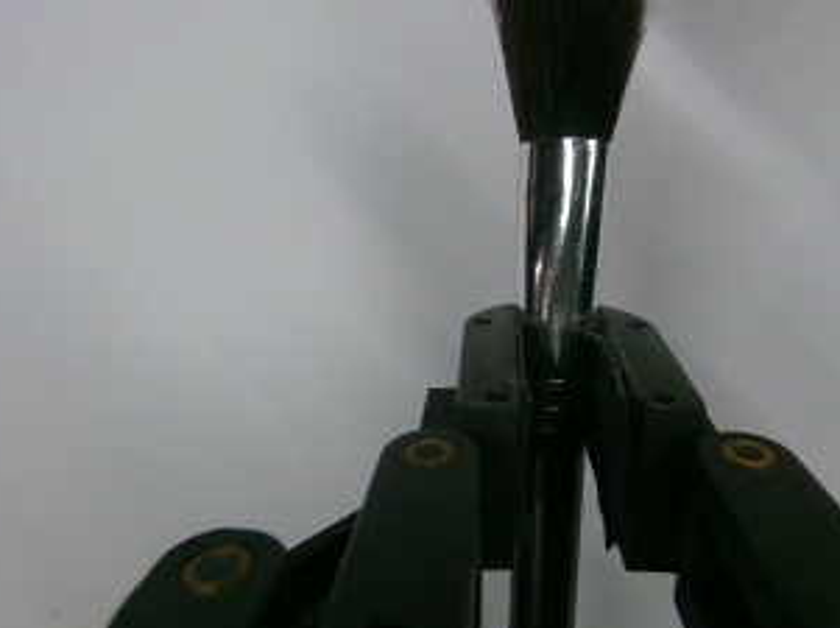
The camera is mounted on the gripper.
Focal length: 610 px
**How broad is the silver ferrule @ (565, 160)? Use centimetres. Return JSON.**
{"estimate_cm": 1.0}

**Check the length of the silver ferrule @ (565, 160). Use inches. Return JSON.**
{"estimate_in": 1.1}

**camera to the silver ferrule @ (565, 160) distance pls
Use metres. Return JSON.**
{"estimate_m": 0.083}

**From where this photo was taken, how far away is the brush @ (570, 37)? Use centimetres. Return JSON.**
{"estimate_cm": 7.8}

